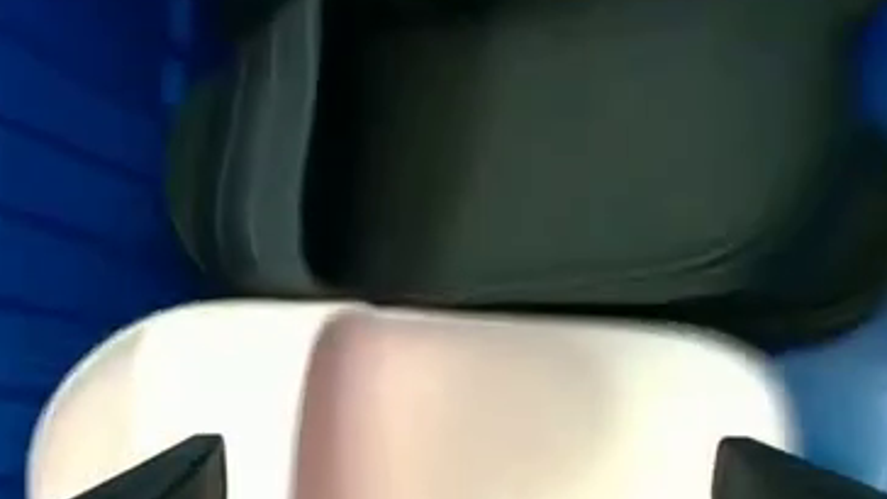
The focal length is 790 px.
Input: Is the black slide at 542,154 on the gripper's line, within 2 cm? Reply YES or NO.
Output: NO
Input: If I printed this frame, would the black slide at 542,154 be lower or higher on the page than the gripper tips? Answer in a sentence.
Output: In the frame, the black slide at 542,154 appears higher than the gripper tips.
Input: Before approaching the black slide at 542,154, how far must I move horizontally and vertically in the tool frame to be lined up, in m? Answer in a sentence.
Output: In the tool frame, pointing the fingers straight at the black slide at 542,154 calls for a shift of 0.034 m right and 0.023 m up.
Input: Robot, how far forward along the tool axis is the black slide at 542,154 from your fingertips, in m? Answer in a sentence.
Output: For the fingertips to be even with the black slide at 542,154, the arm must advance 0.157 m.
